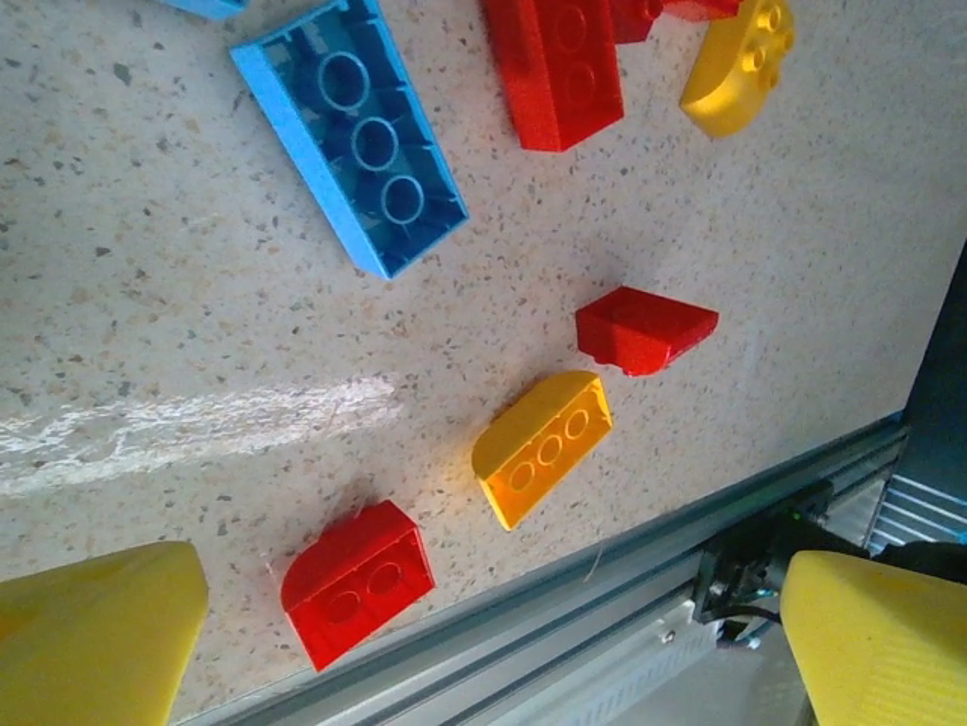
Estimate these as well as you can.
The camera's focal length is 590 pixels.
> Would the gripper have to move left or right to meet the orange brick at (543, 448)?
My answer: right.
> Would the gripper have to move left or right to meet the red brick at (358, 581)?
My answer: left.
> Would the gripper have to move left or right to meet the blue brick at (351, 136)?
My answer: left.
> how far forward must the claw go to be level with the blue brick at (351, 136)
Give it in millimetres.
Something like 85 millimetres.
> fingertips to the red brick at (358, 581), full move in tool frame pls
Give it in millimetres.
Shift 43 millimetres left, 77 millimetres down and 69 millimetres forward.
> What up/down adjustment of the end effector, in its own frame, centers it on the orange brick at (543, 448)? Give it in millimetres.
Move 62 millimetres down.
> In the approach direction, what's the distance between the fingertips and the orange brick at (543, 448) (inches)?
The orange brick at (543, 448): 4.9 inches.
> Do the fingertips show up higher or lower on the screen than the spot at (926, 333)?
In the shot, the fingertips appear lower than the spot at (926, 333).
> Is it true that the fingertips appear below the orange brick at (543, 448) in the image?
Yes.
